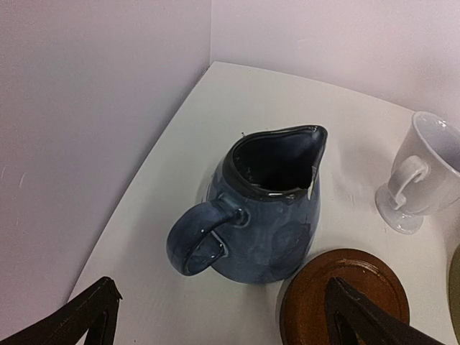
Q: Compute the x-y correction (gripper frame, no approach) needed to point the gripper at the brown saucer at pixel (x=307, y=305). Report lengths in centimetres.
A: right 6.0, down 6.2
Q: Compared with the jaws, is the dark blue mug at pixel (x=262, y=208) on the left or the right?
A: right
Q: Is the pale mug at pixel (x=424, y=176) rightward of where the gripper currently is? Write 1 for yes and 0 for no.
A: 1
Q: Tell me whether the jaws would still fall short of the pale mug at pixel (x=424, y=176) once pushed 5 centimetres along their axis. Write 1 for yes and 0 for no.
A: 1
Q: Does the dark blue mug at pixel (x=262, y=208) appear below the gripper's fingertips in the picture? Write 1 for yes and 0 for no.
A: 0
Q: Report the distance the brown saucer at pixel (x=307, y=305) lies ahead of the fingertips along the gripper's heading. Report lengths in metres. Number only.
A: 0.030
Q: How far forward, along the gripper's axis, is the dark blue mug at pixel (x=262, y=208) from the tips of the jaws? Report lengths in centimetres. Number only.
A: 4.0
